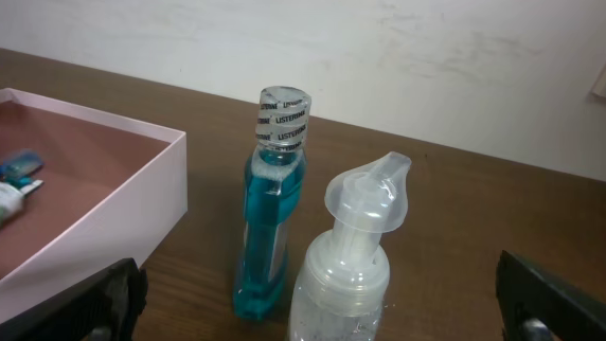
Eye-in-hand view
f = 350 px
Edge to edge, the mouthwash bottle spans 3.2 cm.
